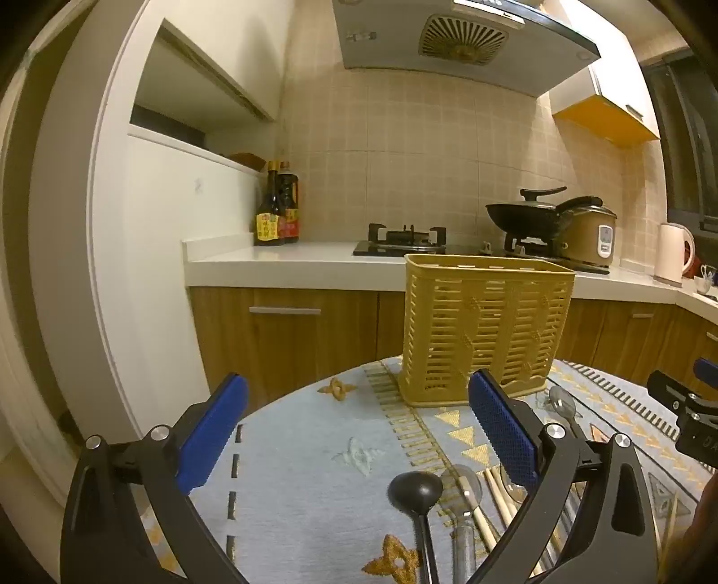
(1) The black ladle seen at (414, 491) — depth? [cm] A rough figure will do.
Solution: ~16 centimeters
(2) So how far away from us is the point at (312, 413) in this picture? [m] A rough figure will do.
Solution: ~0.26 meters
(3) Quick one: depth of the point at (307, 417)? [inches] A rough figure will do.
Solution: ~10 inches
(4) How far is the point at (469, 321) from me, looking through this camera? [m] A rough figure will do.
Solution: ~0.24 meters
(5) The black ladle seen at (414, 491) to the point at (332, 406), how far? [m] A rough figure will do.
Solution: ~0.14 meters
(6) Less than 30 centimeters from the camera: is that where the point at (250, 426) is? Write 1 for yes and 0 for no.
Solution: 1
